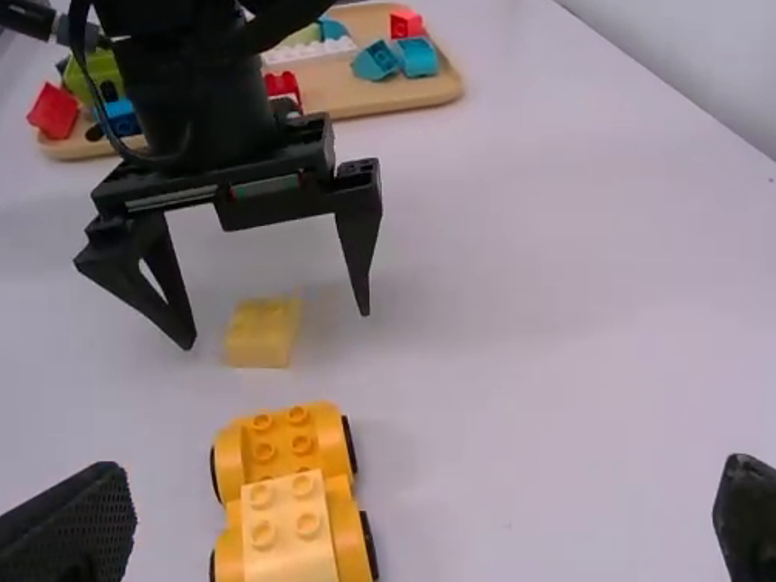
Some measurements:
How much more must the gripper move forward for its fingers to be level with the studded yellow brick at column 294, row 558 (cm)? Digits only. 7.6
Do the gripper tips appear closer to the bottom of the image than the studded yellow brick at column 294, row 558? no
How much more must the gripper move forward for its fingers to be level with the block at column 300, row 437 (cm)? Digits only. 13.7
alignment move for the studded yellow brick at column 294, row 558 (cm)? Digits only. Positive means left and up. 4.4, -11.0
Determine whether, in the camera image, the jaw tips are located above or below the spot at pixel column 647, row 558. above
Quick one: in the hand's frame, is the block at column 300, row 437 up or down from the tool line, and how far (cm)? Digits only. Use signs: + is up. -10.9
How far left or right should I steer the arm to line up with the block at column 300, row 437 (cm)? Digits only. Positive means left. 5.3
